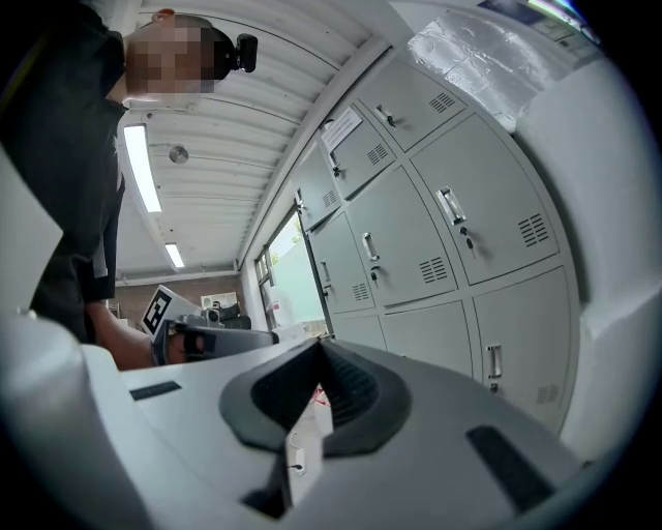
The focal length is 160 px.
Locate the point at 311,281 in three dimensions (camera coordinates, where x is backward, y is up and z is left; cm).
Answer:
(-221.0, -25.0, 17.9)

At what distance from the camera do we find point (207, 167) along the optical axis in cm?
150.5

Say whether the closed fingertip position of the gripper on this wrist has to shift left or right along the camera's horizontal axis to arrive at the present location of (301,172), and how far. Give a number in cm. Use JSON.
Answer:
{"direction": "left", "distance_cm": 12.6}

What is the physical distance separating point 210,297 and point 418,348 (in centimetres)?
500.2

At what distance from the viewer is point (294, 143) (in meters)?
1.546

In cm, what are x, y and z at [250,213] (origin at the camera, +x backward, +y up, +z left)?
(-274.4, 94.8, 139.8)

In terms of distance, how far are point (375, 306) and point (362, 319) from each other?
9.4 cm

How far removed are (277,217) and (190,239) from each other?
2.012 m

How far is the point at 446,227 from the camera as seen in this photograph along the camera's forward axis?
0.361 metres

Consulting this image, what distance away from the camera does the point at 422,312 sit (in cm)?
42.0

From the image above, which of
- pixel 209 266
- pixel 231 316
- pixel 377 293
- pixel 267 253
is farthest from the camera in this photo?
pixel 209 266

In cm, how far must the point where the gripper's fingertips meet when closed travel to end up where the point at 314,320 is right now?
223.0

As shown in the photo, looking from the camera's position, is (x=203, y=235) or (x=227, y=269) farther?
(x=227, y=269)

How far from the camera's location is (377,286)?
1.792 feet

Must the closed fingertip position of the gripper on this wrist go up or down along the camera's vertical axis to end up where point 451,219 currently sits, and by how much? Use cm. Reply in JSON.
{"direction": "up", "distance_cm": 17.2}

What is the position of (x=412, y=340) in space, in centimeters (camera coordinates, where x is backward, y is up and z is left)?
(-43.9, -24.8, -28.5)

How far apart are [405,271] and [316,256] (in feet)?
1.591

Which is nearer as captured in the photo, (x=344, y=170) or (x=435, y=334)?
(x=435, y=334)

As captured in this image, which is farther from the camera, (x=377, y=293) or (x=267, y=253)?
(x=267, y=253)

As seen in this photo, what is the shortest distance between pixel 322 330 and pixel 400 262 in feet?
6.152

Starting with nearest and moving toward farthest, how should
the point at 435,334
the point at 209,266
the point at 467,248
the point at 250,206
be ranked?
1. the point at 467,248
2. the point at 435,334
3. the point at 250,206
4. the point at 209,266

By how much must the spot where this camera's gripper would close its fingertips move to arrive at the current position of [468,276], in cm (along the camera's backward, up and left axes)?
(-22.0, 1.8, -38.6)

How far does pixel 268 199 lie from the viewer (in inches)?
89.28

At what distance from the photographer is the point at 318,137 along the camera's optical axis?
1380 millimetres

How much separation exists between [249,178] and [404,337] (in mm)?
2504

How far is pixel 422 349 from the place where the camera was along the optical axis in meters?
0.412

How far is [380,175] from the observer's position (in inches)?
19.68
